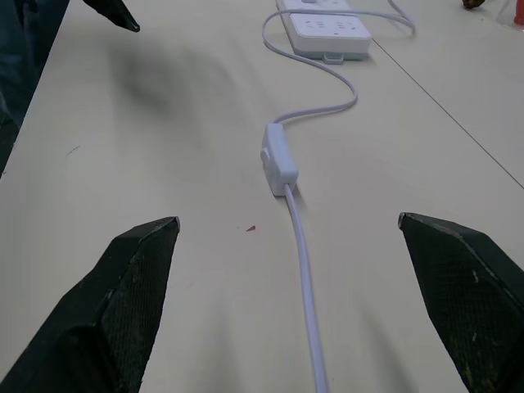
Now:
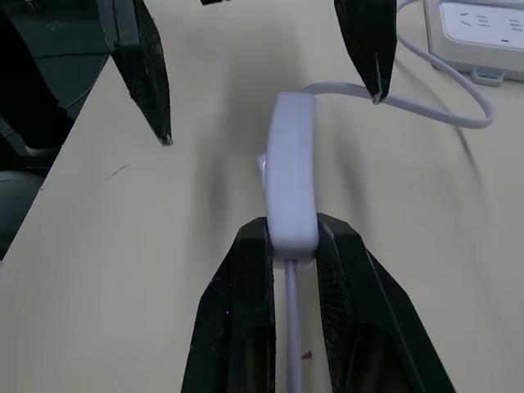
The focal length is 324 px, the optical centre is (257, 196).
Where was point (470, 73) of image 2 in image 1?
[322, 58]
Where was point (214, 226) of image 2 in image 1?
[161, 171]
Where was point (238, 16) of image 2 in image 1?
[144, 41]
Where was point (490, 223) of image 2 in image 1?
[354, 138]
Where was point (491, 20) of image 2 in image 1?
[325, 23]
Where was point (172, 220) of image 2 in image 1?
[127, 173]
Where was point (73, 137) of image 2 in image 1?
[22, 134]
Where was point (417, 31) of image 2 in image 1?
[281, 38]
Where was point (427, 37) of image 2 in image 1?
[289, 40]
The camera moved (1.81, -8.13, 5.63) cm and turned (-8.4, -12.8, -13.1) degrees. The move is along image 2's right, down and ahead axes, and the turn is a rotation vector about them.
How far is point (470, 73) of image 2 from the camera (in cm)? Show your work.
Match in image 1: (322, 58)
Lens distortion: small
With the camera's turn undone = (322, 58) rotated by (8.4, 12.8, 13.1) degrees = (453, 13)
Disparity in y = 13 - 73 = -60 px
Pixels from centre = 13 - 196 = -183 px
Depth = (focal length · move down - pixels from centre · move ahead) / disparity = (324 · (-8.13) - (-183) · 5.63) / (-60) = (-2634.12 - (-1030.29)) / (-60) = -1603.83 / (-60) = 26.7 cm
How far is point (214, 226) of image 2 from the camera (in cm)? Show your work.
Match in image 1: (161, 171)
Lens distortion: small
With the camera's turn undone = (161, 171) rotated by (8.4, 12.8, 13.1) degrees = (247, 111)
Disparity in y = 111 - 226 = -115 px
Pixels from centre = 111 - 196 = -85 px
Depth = (focal length · move down - pixels from centre · move ahead) / disparity = (324 · (-8.13) - (-85) · 5.63) / (-115) = (-2634.12 - (-478.55)) / (-115) = -2155.57 / (-115) = 18.7 cm
